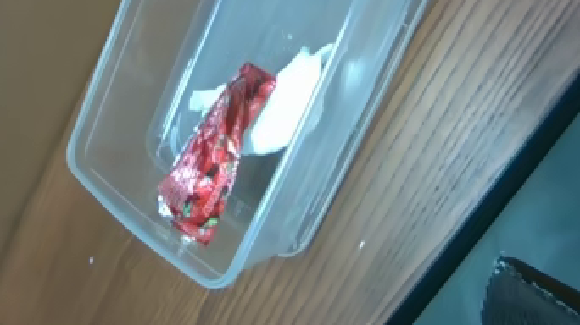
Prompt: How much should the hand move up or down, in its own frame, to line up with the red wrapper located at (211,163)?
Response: Move the gripper 154 millimeters down.

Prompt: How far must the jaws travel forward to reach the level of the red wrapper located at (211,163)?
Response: 278 millimeters ahead.

